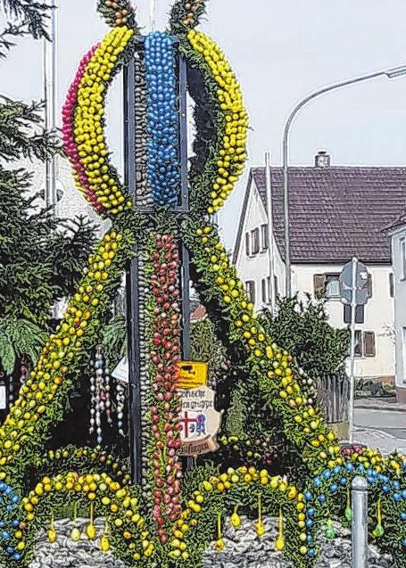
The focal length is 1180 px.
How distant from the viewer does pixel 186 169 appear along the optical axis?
1036 cm

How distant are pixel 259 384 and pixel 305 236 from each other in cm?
4260

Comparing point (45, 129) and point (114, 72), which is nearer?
point (114, 72)

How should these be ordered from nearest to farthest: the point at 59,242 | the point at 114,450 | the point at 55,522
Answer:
the point at 55,522 < the point at 114,450 < the point at 59,242

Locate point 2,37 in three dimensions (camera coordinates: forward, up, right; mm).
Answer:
(15445, 3271, -2657)

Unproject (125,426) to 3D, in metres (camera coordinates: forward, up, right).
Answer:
(13.25, -1.60, -0.87)

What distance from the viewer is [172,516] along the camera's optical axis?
32.1 feet

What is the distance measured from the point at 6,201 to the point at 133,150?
4.59m

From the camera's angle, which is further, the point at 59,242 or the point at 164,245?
the point at 59,242

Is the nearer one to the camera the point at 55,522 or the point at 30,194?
the point at 55,522

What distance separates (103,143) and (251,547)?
364 cm

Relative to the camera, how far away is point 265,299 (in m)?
57.8

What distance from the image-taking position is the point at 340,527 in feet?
33.1

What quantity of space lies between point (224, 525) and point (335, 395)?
1344 centimetres

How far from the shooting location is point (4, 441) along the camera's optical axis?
9886mm

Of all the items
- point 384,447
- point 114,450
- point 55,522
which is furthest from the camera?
point 384,447

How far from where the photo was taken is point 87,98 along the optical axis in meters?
10.2

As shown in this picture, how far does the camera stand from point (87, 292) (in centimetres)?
1016

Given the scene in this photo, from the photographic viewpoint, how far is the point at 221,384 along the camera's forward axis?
455 inches

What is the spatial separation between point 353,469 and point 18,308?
5.90 m

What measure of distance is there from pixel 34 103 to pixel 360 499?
8.57 meters

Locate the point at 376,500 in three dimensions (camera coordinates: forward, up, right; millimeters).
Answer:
(10005, -1816, 1451)

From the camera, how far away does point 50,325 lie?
48.6 feet
